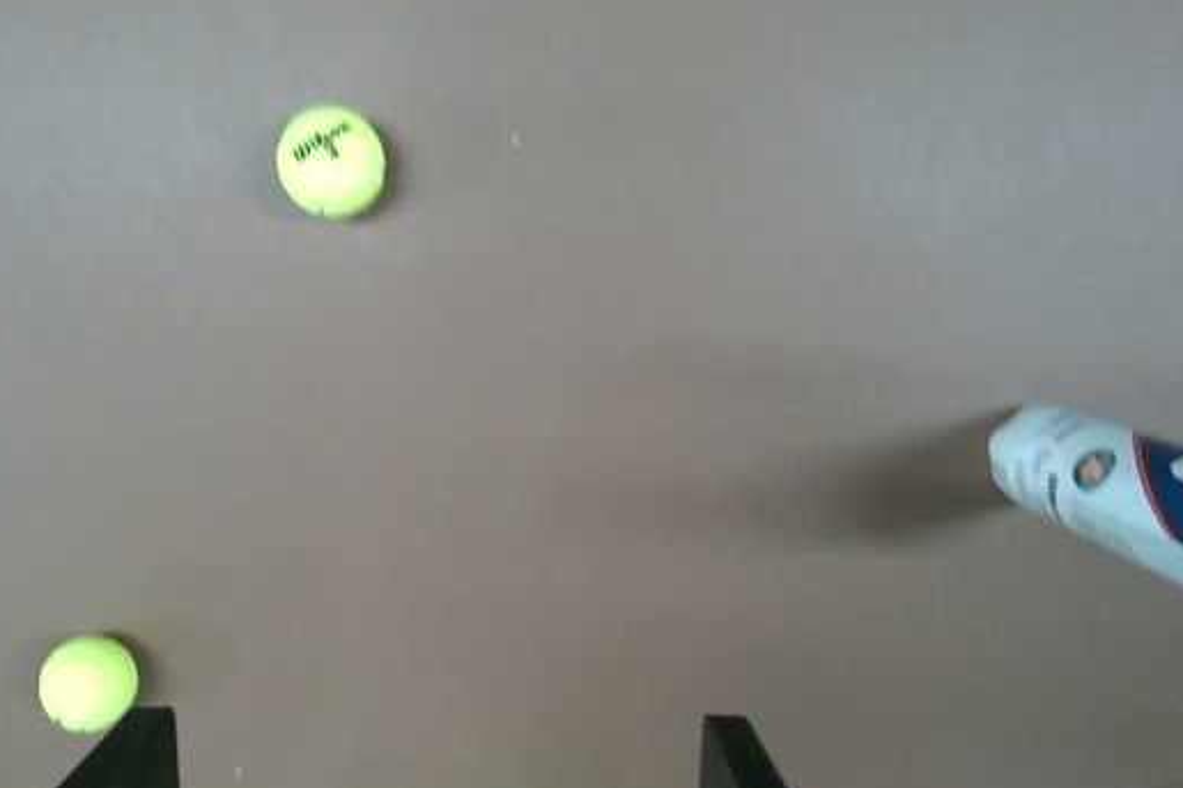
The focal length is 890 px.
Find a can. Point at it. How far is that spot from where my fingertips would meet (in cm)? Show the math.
Where the fingertips would meet: pixel (440, 764), depth ~ 16.4 cm
Can: pixel (1145, 497), depth ~ 49.6 cm
Ahead = object depth - fingertip depth = 49.6 - 16.4 = 33.2 cm
Right of the fingertips ~ 37.5 cm
Down from the fingertips ~ -2.3 cm
Straight-line distance = sqrt(ahead**2 + right**2 + down**2) = sqrt(33.2**2 + 37.5**2 + (-2.3)**2) = 50.1 cm
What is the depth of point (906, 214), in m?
0.622
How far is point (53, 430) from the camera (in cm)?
65.3
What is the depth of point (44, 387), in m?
0.647
